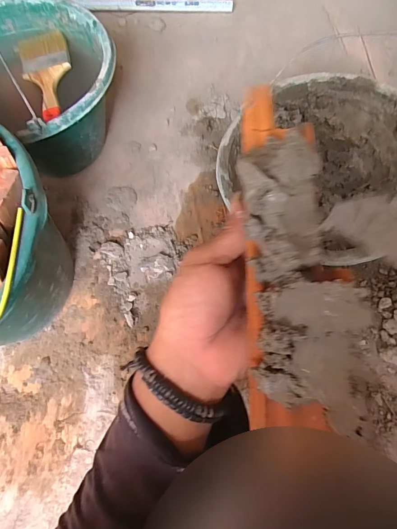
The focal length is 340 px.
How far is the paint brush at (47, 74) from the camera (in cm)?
52.2
